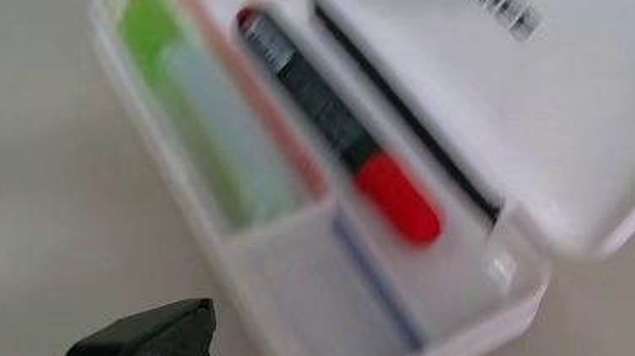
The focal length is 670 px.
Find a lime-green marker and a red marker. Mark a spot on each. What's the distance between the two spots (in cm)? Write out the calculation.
Lime-green marker: at (242, 166), depth ≈ 21.1 cm
Red marker: at (377, 174), depth ≈ 22.4 cm
Gap across the image ≈ 4.2 cm
Depth gap = 22.4 - 21.1 = 1.3 cm
Straight-line distance = √(gap across the image² + depth gap²) = √(4.2² + 1.3²) = 4.4 cm
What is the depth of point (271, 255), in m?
0.212
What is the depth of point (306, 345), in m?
0.203
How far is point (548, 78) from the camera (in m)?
0.205
